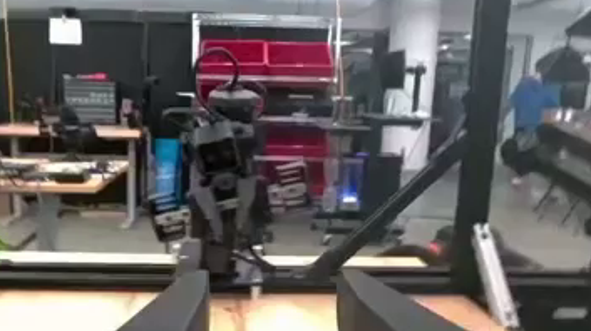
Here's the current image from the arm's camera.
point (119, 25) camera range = 441 cm
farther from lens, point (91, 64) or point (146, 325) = point (91, 64)
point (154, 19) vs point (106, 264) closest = point (106, 264)
